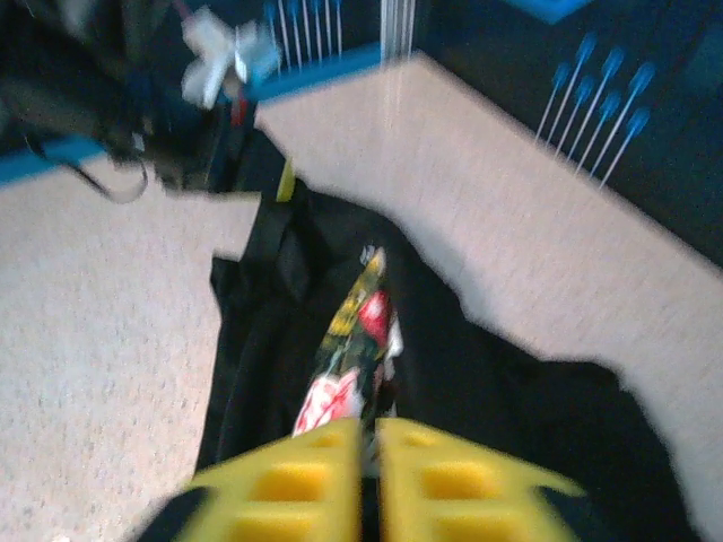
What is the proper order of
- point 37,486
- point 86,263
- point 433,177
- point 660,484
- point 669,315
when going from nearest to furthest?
1. point 660,484
2. point 37,486
3. point 669,315
4. point 86,263
5. point 433,177

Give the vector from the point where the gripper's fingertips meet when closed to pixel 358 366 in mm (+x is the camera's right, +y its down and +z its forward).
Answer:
(-4, 25, 196)

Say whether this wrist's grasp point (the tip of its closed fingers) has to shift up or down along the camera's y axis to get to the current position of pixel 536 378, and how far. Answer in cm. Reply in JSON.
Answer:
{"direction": "down", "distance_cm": 4.7}

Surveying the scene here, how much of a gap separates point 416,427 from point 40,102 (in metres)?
0.274

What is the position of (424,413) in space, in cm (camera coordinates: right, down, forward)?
(3.7, 8.5, 27.0)

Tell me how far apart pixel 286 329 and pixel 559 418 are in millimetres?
231

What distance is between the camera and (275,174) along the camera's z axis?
34.4cm

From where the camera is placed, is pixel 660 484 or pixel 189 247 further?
pixel 189 247

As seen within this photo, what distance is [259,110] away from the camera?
625 mm

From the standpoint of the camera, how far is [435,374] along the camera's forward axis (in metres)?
0.286

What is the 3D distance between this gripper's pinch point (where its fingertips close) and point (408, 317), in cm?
21.0

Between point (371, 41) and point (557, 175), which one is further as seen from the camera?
point (371, 41)

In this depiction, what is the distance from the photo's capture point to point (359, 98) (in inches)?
25.24

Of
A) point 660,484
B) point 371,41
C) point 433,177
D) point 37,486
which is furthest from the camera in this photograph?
point 371,41

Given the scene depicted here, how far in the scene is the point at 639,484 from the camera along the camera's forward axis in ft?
0.992

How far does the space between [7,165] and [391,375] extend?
1.954ft

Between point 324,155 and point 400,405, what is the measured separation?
0.376 meters

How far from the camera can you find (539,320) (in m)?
0.413

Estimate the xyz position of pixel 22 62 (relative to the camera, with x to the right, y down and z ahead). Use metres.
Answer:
(-0.177, -0.110, 0.227)

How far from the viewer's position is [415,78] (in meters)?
0.675

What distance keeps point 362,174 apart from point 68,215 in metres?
0.343

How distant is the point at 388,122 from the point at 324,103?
0.331ft

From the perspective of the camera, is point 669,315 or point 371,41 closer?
point 669,315

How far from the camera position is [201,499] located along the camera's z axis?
61 millimetres

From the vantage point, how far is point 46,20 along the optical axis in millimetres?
225

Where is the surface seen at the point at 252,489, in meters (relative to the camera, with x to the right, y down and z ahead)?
(-0.016, 0.031, 0.064)

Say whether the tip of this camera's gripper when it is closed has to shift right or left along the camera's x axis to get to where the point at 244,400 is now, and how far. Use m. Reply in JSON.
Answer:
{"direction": "left", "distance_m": 0.091}
